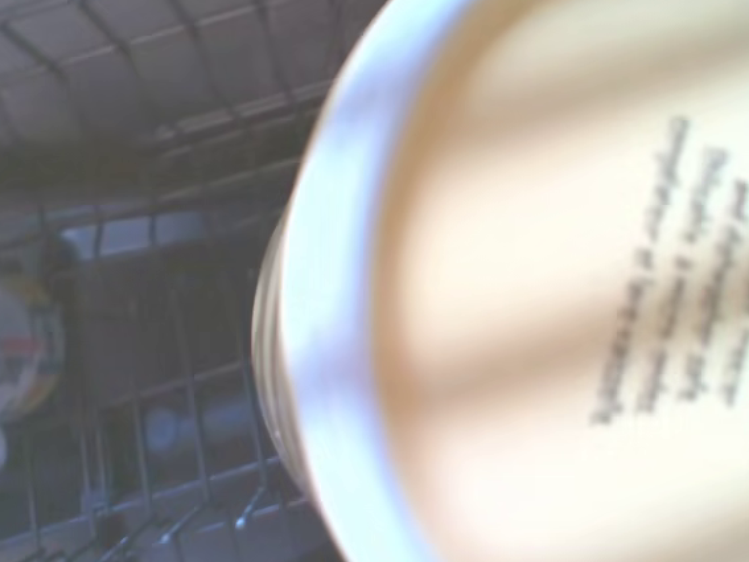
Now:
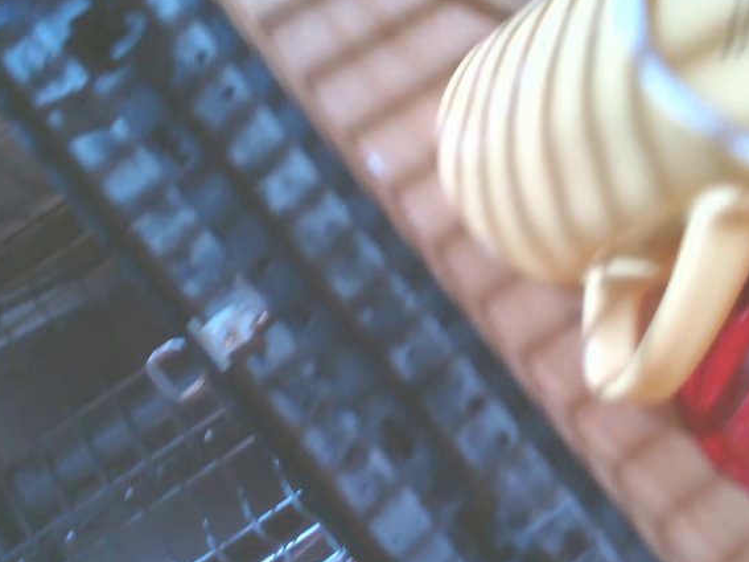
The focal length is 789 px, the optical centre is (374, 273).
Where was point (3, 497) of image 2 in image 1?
[138, 423]
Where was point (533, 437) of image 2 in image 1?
out of view
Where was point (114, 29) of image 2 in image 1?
out of view
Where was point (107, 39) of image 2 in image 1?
out of view
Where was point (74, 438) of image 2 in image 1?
[241, 381]
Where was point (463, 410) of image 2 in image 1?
out of view
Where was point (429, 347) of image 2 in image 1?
out of view
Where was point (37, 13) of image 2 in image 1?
out of view
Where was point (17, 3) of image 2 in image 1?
out of view
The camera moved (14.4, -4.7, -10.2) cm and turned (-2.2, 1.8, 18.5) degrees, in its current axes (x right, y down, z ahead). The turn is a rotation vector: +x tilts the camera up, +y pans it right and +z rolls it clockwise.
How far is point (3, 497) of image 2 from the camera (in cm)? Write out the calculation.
In image 1: (138, 423)
Lens distortion: small
Without the rotation = (138, 423) rotated by (2.2, -1.8, -18.5) degrees = (168, 464)
Disparity in x = 168 - 3 = 165 px
Pixels from centre = 168 - 374 = -206 px
Depth = (focal length × move right - pixels from centre × move ahead) / disparity = (789 × 14.4 - (-206) × (-10.2)) / 165 = (11361.6 - 2101.2) / 165 = 9260.4 / 165 = 56.1 cm
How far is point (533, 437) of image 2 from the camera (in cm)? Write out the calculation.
In image 1: out of view, so can't triangulate
Depth by eye ≈ 35.2 cm
